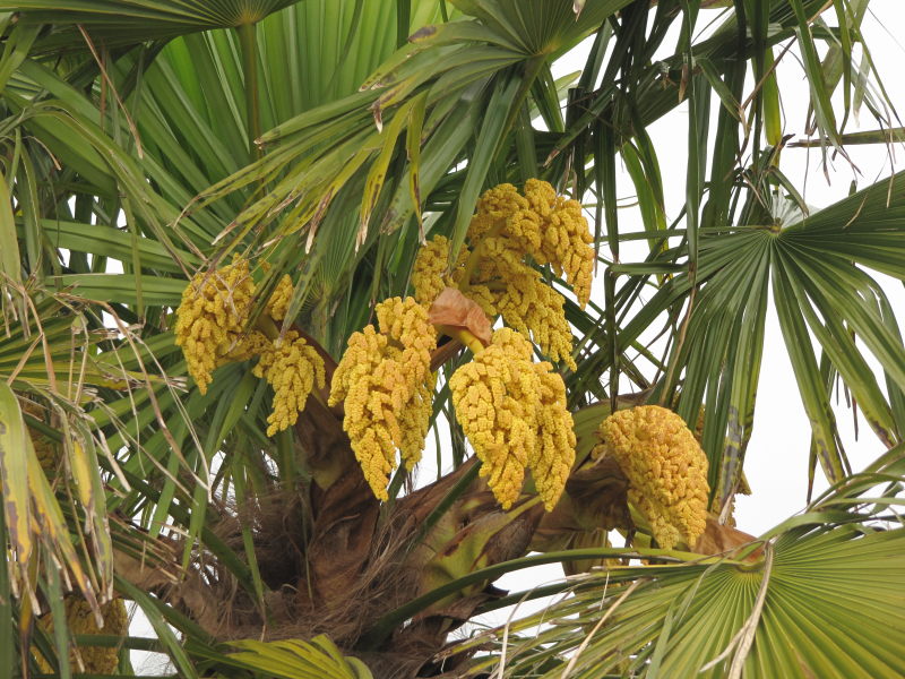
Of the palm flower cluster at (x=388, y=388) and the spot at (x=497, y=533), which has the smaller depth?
The palm flower cluster at (x=388, y=388) is closer.

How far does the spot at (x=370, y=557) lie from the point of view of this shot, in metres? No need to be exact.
It's 2.64 m away.

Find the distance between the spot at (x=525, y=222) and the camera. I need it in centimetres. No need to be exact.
I'd estimate 228 cm.

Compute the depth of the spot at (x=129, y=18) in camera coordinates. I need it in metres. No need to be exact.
2.40 m, roughly.

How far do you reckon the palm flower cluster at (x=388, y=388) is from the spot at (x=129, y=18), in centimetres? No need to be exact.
That's roughly 73 cm.

